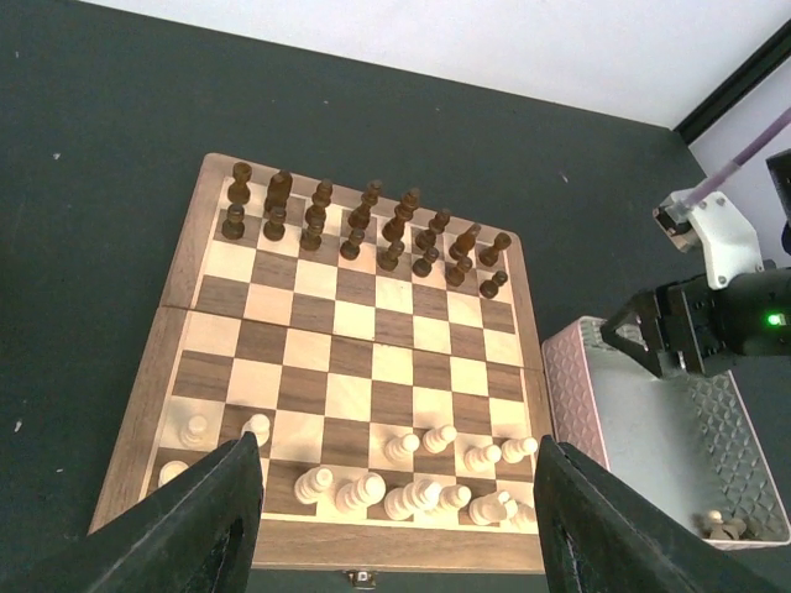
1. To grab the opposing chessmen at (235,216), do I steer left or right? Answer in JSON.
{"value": "left"}
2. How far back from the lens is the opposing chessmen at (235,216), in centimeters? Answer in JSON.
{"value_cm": 33.2}
